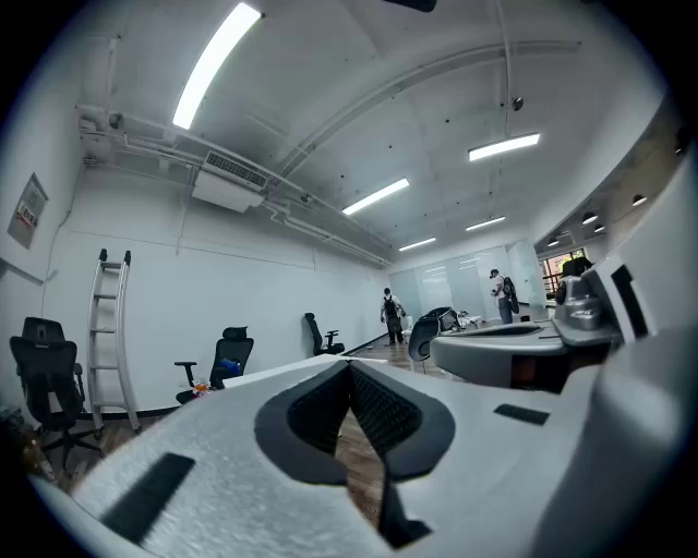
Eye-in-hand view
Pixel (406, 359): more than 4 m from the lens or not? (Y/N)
N
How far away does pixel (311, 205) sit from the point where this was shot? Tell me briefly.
Relative to the camera, pixel (311, 205) sits at a depth of 3.20 m.
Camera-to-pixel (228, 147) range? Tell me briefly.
Pixel (228, 147) appears at a camera distance of 1.68 m.
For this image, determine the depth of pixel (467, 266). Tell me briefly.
The range from the camera to pixel (467, 266) is 4.91 m.
